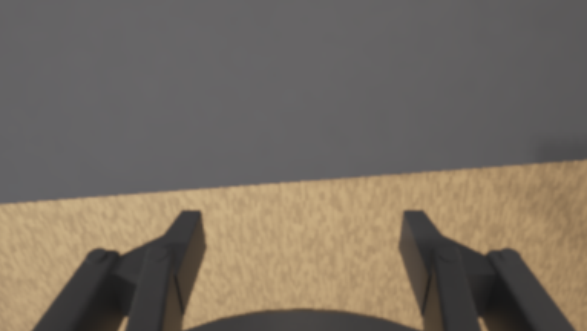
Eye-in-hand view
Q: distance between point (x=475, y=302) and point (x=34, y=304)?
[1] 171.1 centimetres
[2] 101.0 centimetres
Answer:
[1] 171.1 centimetres
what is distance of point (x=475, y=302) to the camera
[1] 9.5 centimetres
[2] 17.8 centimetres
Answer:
[1] 9.5 centimetres
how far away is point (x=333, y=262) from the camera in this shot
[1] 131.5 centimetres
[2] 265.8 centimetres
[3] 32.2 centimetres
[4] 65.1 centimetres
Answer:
[1] 131.5 centimetres
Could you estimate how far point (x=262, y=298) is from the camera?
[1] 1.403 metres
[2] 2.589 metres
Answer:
[1] 1.403 metres
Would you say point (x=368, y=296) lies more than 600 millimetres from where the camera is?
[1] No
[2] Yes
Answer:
[2] Yes
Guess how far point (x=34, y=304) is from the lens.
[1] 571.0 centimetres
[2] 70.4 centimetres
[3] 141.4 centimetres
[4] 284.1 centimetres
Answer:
[3] 141.4 centimetres
